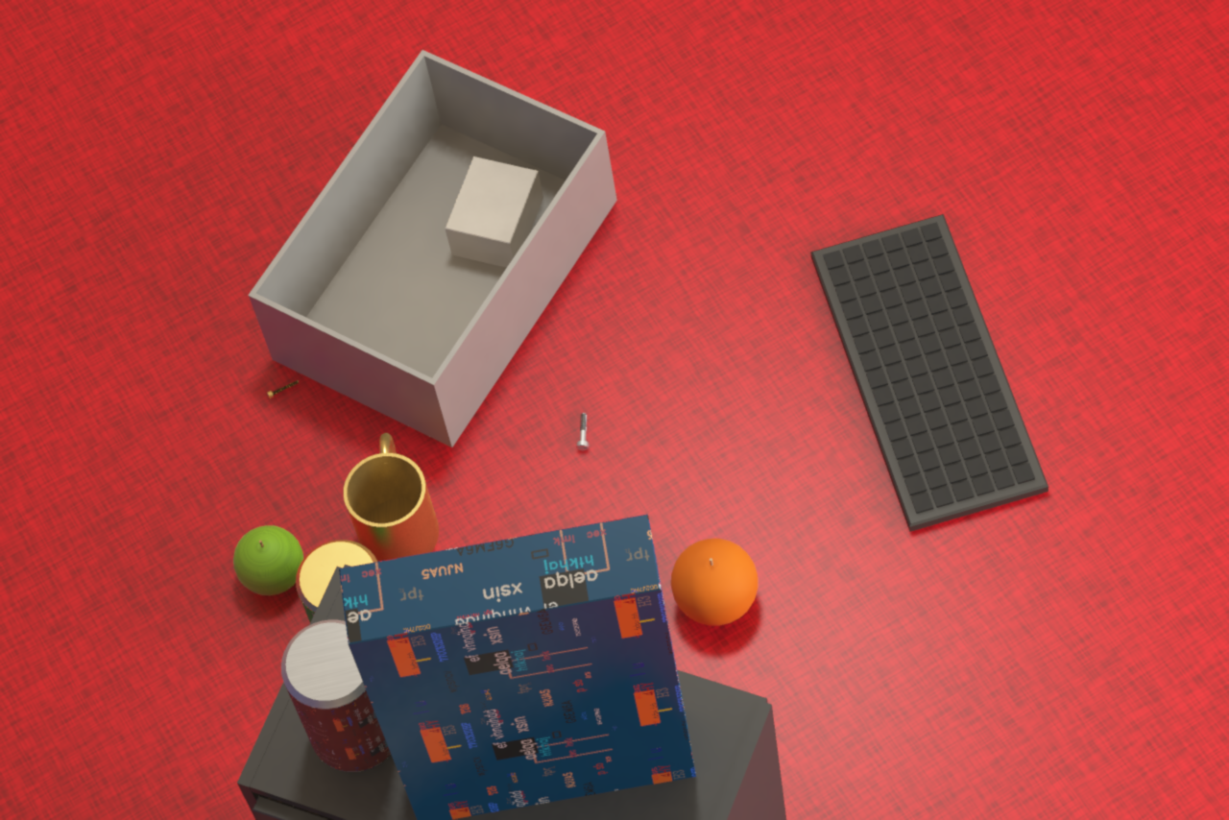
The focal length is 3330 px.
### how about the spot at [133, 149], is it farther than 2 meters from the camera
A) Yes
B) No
A

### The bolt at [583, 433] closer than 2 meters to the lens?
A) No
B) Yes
A

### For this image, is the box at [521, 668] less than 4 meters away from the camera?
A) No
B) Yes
B

